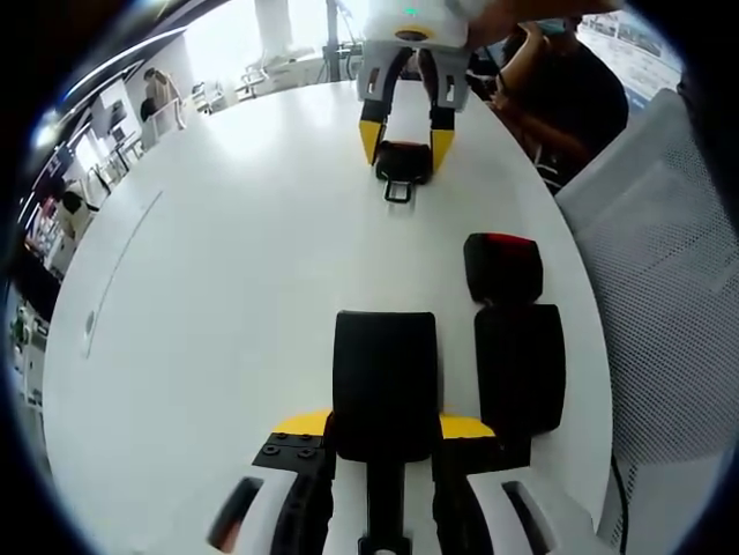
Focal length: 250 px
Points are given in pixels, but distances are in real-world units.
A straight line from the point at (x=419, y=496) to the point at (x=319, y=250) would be 174 millimetres long.
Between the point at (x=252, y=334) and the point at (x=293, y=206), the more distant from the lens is the point at (x=293, y=206).
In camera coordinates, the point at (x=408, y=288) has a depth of 158 millimetres.
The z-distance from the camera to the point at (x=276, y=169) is 227 millimetres.
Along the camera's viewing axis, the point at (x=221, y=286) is 159 millimetres out.
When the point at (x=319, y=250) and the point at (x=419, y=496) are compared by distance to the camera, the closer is the point at (x=419, y=496).
